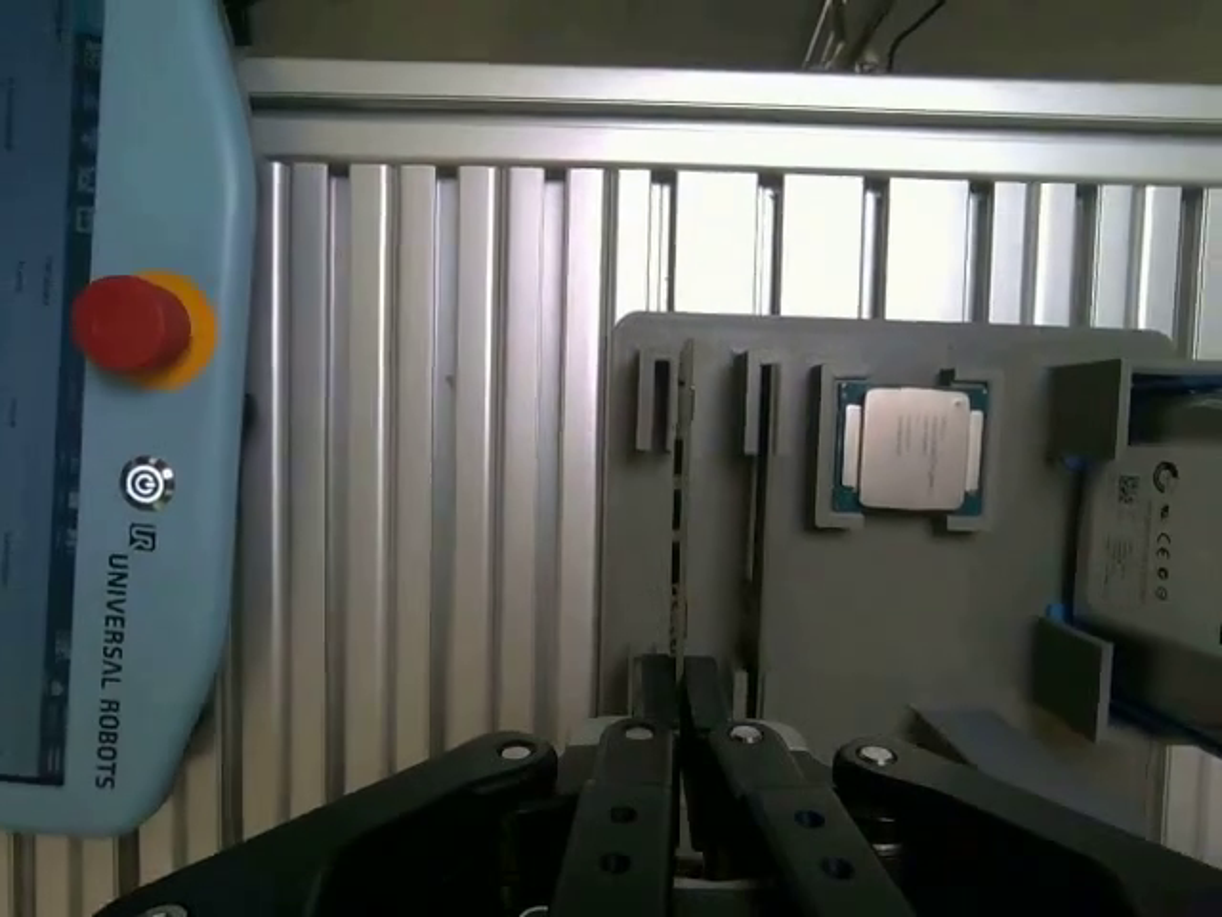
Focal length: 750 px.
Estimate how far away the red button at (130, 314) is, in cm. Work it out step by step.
Actual size ≈ 2.7 cm
Endpoints: (130, 277), (130, 371)
Apparent size = 371 - 277 = 94 px
Distance from the camera = focal length * actual size / apparent size = 750 * 2.7 / 94 = 21.5 cm
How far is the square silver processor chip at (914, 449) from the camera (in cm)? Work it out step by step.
Actual size ≈ 4.2 cm
Endpoints: (910, 508), (920, 388)
Apparent size = sqrt((920 - 910)^2 + (508 - 388)^2) = 120 px
Distance from the camera = focal length * actual size / apparent size = 750 * 4.2 / 120 = 26.2 cm
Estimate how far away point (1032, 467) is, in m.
0.276
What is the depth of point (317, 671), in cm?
28.4
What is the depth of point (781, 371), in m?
0.250
